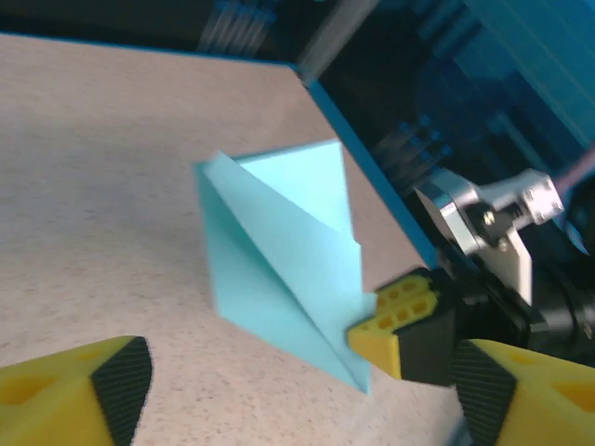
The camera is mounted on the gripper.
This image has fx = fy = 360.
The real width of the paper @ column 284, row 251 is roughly 96 millimetres.
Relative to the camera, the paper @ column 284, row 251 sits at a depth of 202 millimetres.
